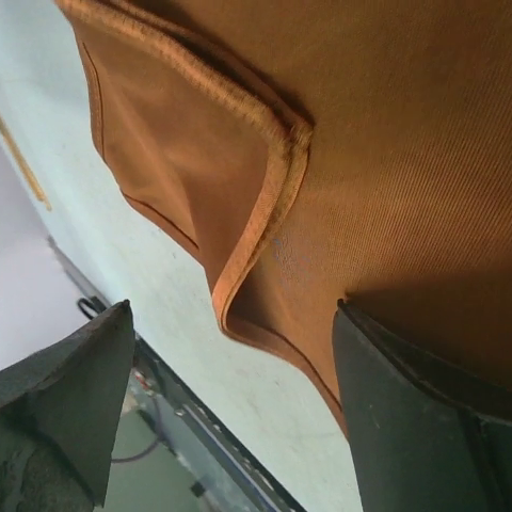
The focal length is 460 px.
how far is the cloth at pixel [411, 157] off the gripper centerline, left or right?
right: 39 mm
